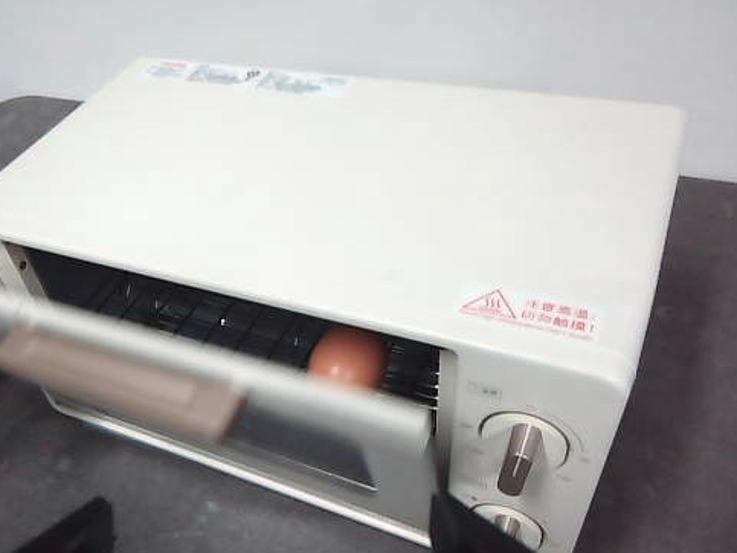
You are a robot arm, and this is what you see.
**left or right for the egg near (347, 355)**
Right.

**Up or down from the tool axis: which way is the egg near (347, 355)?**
Down.

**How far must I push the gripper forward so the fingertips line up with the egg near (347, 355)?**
25.9 cm.

